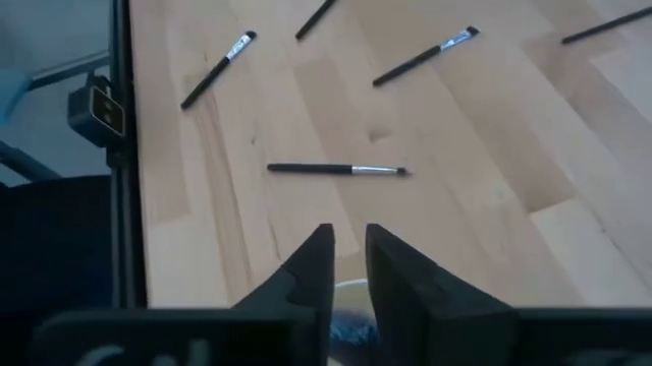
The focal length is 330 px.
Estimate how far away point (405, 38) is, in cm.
38.5
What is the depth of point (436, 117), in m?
0.333
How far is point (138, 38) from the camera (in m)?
0.462
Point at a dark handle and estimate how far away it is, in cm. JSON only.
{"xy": [205, 84], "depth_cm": 39.8}
